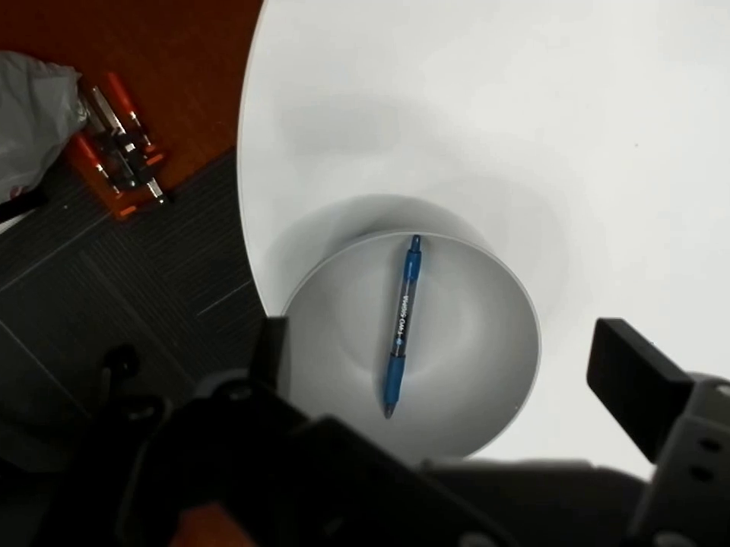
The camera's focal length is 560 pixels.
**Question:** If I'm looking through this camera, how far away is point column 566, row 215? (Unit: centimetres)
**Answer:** I'd say 40.0 cm.

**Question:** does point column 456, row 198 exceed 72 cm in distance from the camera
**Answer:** Nope.

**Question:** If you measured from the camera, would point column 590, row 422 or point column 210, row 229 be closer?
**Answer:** Point column 590, row 422.

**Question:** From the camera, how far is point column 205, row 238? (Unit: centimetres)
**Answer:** Looks like 113.3 cm.

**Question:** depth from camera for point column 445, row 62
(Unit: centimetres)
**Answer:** The camera is 36.0 cm from point column 445, row 62.

